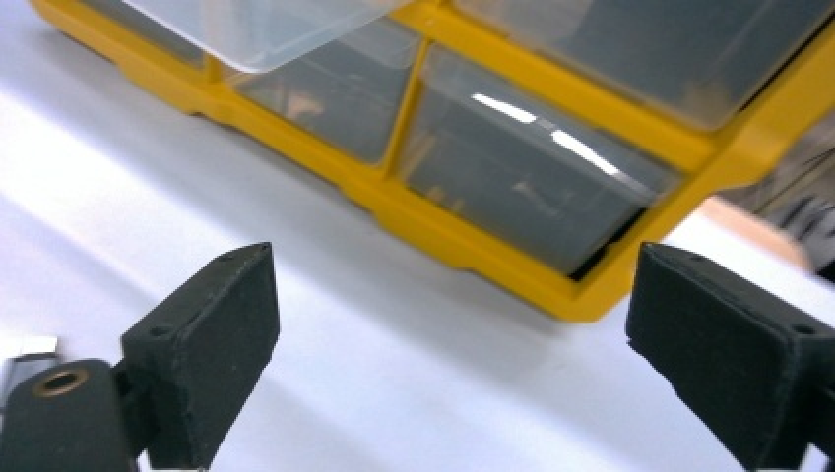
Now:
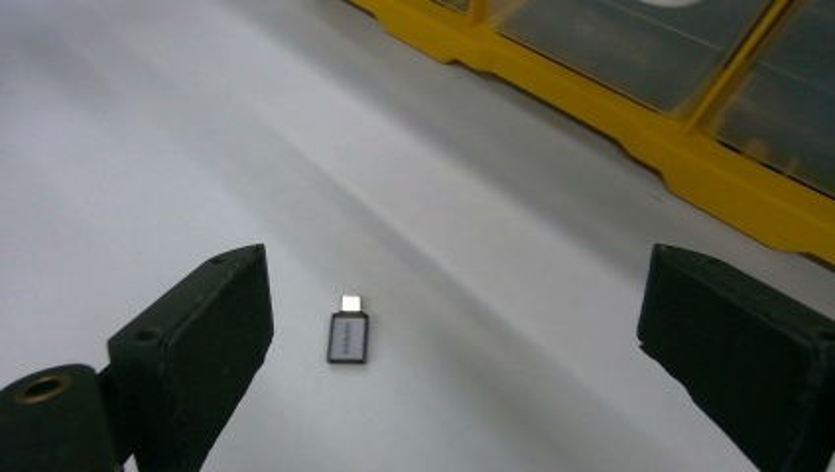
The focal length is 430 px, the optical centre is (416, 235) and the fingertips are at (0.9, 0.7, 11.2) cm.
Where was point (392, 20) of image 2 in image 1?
[134, 70]
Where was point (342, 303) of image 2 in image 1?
[29, 346]
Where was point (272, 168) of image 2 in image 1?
out of view
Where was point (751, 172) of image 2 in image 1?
[431, 211]
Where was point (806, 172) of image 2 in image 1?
[468, 210]
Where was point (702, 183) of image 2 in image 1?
[399, 220]
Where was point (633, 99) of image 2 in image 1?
[344, 152]
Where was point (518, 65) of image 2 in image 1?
[253, 121]
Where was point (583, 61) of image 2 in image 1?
[305, 121]
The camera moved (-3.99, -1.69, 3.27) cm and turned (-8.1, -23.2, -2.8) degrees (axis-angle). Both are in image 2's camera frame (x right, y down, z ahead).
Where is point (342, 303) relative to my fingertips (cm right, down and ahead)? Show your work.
Same point in image 1: (29, 346)
Lens distortion: small
With the camera's turn undone = (29, 346) rotated by (8.1, 23.2, 2.8) degrees = (272, 255)
Disparity in x = 272 − 342 = -70 px
Pixels from centre = 272 − 416 = -144 px
Depth = (focal length × move right − pixels from centre × move ahead) / disparity = (430 × (-3.99) − (-144) × 3.27) / (-70) = (-1715.7 − (-470.88)) / (-70) = -1244.82 / (-70) = 17.8 cm
Right of the camera = (x − centre x) × depth / focal length = (342 − 416) × 17.8 / 430 = -3.1 cm
Down from the camera = (y − centre y) × depth / focal length = (303 − 235) × 17.8 / 430 = 2.8 cm
From the fingertips = (right, down, depth) − fingertips = (-3.1, 2.8, 17.8) − (0.9, 0.7, 11.2) = (-4.0, 2.1, 6.6) cm
Between the fingers? no
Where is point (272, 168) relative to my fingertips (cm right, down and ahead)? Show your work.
Same point in image 1: out of view, so can't triangulate
Estimated depth ≈ 20.9 cm
Right of the camera = (x − centre x) × depth / focal length = (272 − 416) × 20.9 / 430 = -7.0 cm
Down from the camera = (y − centre y) × depth / focal length = (168 − 235) × 20.9 / 430 = -3.3 cm
From the fingertips = (right, down, depth) − fingertips = (-7.0, -3.3, 20.9) − (0.9, 0.7, 11.2) = (-7.9, -4.0, 9.7) cm
Between the fingers? no
